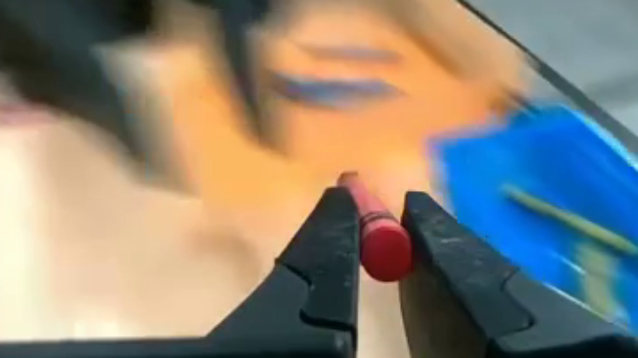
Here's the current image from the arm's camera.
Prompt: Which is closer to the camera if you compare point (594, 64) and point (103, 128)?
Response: Of point (594, 64) and point (103, 128), nearest the camera position is point (103, 128).

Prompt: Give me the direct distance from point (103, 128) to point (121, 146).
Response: The 3D distance between point (103, 128) and point (121, 146) comes to 7 millimeters.

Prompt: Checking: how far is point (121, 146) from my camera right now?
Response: The estimated depth of point (121, 146) from the camera is 128 millimeters.

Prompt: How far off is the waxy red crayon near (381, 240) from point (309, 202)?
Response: From point (309, 202) to the waxy red crayon near (381, 240) it is 313 millimeters.

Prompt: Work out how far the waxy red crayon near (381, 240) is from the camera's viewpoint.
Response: The z-distance from the camera to the waxy red crayon near (381, 240) is 88 millimeters.

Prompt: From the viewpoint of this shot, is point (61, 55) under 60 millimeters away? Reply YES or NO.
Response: NO

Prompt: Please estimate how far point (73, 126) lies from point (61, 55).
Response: The segment joining point (73, 126) and point (61, 55) has a length of 359 millimeters.

